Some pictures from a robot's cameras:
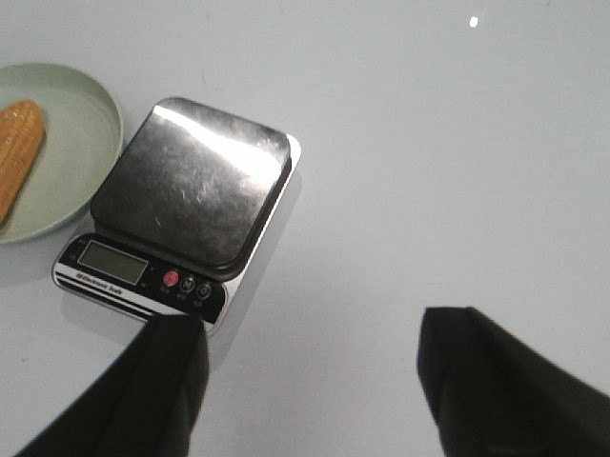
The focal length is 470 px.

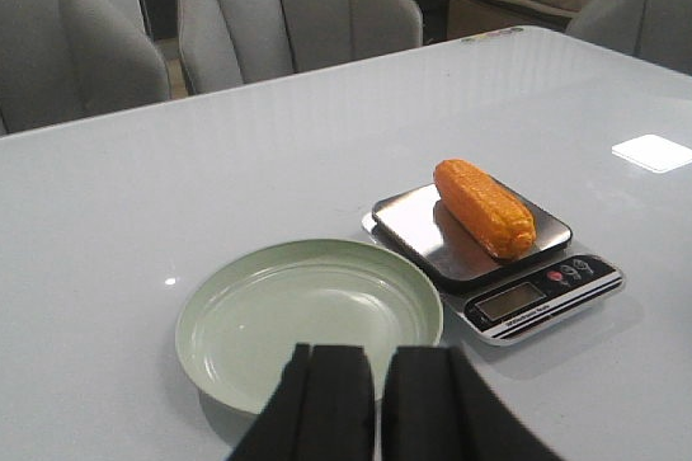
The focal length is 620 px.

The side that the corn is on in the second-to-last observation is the left.
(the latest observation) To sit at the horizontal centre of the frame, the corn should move left.
